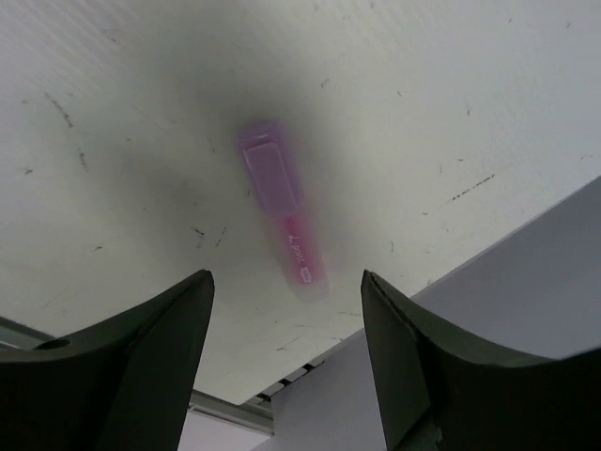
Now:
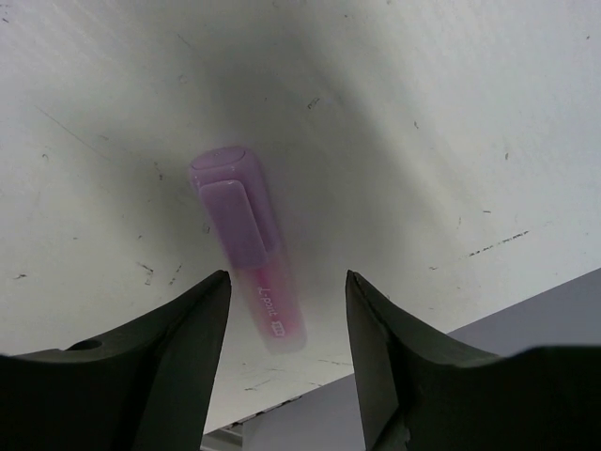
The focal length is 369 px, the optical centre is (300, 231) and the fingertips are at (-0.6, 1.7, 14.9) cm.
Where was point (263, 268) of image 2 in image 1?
[293, 216]
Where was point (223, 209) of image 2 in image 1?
[262, 167]
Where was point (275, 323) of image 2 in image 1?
[303, 269]
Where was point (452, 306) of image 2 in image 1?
[445, 249]
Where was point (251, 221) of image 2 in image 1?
[284, 175]
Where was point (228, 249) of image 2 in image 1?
[266, 201]
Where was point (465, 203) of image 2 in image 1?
[441, 154]
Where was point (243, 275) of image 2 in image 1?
[278, 226]
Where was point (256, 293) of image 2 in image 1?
[287, 241]
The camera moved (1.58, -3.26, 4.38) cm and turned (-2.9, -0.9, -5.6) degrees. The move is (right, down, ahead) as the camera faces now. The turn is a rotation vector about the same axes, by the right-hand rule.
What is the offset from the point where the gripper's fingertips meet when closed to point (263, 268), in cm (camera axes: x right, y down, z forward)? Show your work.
Match in image 1: (293, 216)
Lens distortion: small
Without the rotation = (293, 216) rotated by (2.9, 0.9, 5.6) degrees = (301, 197)
Parallax in y = 197 - 268 = -71 px
Pixels from centre = 197 - 231 = -34 px
Depth = (focal length · move down - pixels from centre · move ahead) / parallax = (369 · (-3.26) - (-34) · 4.38) / (-71) = (-1202.94 - (-148.92)) / (-71) = -1054.02 / (-71) = 14.8 cm
Right of the camera = (x - centre x) · depth / focal length = (263 - 300) · 14.8 / 369 = -1.5 cm
Down from the camera = (y - centre y) · depth / focal length = (268 - 231) · 14.8 / 369 = 1.5 cm
Offset = (right, down, depth) - fingertips = (-1.5, 1.5, 14.8) - (-0.6, 1.7, 14.9) = (-0.9, -0.2, -0.1) cm
Would closing now pinch that exact spot? yes
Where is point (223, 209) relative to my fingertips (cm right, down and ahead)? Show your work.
Match in image 1: (262, 167)
Lens distortion: small
Without the rotation = (262, 167) rotated by (2.9, 0.9, 5.6) degrees = (275, 145)
Parallax in y = 145 - 209 = -64 px
Pixels from centre = 145 - 231 = -86 px
Depth = (focal length · move down - pixels from centre · move ahead) / parallax = (369 · (-3.26) - (-86) · 4.38) / (-64) = (-1202.94 - (-376.68)) / (-64) = -826.26 / (-64) = 12.9 cm
Right of the camera = (x - centre x) · depth / focal length = (223 - 300) · 12.9 / 369 = -2.7 cm
Down from the camera = (y - centre y) · depth / focal length = (209 - 231) · 12.9 / 369 = -0.8 cm
Offset = (right, down, depth) - fingertips = (-2.7, -0.8, 12.9) - (-0.6, 1.7, 14.9) = (-2.1, -2.5, -2.0) cm
Would closing now pinch that exact spot? no
